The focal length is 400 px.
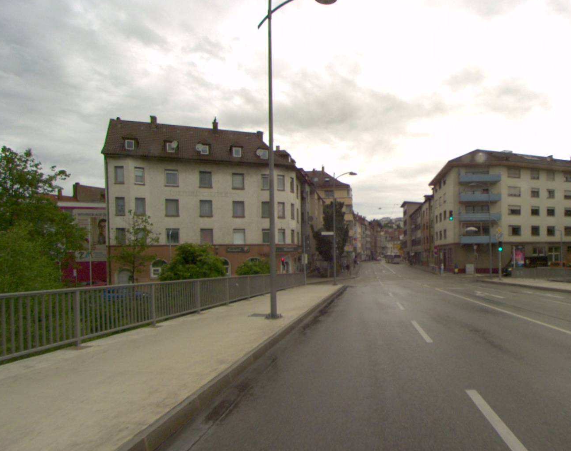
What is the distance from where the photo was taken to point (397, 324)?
45.1 feet

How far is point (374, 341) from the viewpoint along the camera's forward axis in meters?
10.9

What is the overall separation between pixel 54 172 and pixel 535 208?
5891 centimetres

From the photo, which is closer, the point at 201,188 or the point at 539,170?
the point at 201,188

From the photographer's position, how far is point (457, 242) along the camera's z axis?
2195 inches

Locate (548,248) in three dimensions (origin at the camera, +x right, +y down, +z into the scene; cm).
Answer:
(4089, 326, 5600)

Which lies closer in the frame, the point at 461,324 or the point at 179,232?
the point at 461,324

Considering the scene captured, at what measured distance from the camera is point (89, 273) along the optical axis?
173 ft

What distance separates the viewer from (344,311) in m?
14.0

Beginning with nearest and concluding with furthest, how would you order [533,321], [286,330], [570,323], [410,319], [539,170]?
1. [286,330]
2. [570,323]
3. [533,321]
4. [410,319]
5. [539,170]

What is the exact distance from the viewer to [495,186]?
176ft

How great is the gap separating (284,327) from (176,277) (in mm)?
22083

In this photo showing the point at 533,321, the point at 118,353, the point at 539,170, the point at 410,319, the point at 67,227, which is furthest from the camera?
the point at 539,170

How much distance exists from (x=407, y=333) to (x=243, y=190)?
37.7 meters

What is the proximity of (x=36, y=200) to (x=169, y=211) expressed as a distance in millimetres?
11967

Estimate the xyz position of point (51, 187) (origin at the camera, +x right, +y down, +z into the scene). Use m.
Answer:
(-16.58, -2.56, 34.03)

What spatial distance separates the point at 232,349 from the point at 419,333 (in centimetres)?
651

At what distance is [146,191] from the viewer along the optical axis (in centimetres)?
4587

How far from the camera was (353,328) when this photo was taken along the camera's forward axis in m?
10.3

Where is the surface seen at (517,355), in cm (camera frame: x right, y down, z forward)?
(500, 278, 769)

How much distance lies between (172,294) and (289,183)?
38751 mm

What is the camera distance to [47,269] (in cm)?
1422

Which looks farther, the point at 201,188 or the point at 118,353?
the point at 201,188
